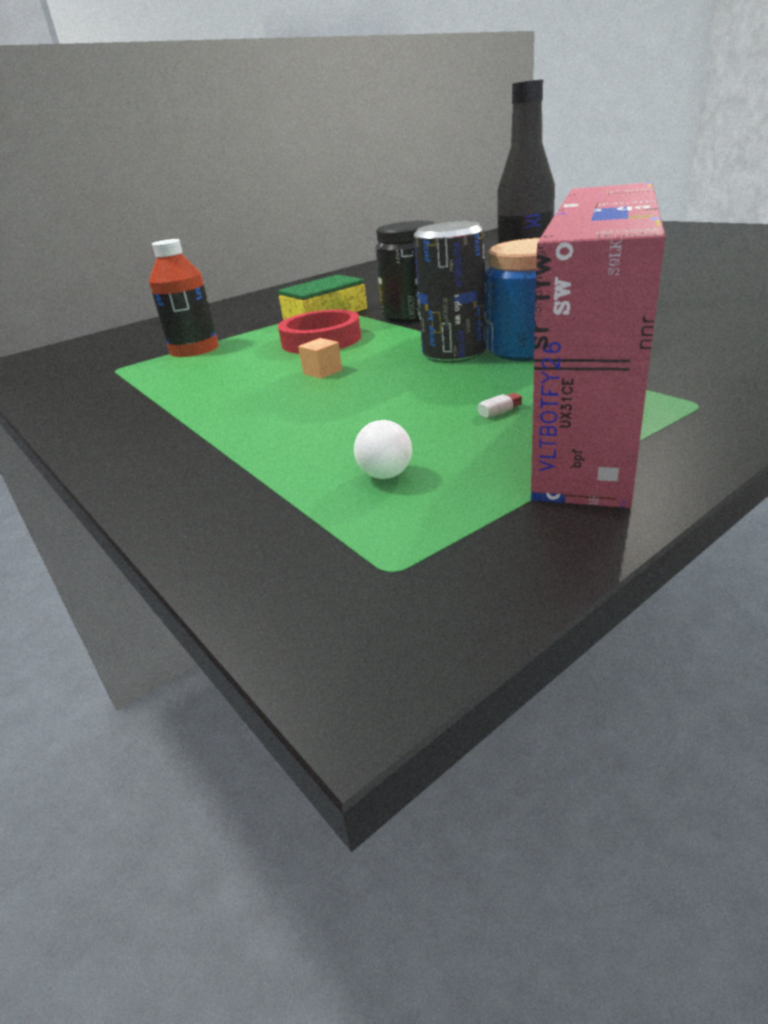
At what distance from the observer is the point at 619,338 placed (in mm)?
322

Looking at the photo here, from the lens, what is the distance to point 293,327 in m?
0.747

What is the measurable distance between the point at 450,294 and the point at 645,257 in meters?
0.305

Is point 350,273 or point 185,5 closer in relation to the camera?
point 350,273

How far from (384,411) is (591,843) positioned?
715 millimetres

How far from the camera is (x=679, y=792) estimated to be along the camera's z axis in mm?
928

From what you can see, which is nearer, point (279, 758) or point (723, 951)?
point (279, 758)

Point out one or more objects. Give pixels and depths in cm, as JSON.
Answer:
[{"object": "sponge", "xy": [324, 296], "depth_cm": 79.3}]

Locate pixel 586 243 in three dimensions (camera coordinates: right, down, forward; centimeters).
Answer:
(9.9, -13.1, 30.3)

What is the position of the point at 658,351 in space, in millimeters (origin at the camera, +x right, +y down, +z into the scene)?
(262, -153, 592)

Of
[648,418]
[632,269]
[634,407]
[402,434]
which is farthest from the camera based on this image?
[648,418]

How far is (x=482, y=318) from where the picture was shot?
0.612 meters

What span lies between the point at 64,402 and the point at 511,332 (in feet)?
1.512

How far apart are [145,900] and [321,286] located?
88.1 cm

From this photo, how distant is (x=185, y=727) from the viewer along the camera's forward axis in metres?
1.130

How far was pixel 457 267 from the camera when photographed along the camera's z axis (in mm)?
572

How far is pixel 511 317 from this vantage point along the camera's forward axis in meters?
0.583

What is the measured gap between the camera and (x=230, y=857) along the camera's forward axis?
915 mm
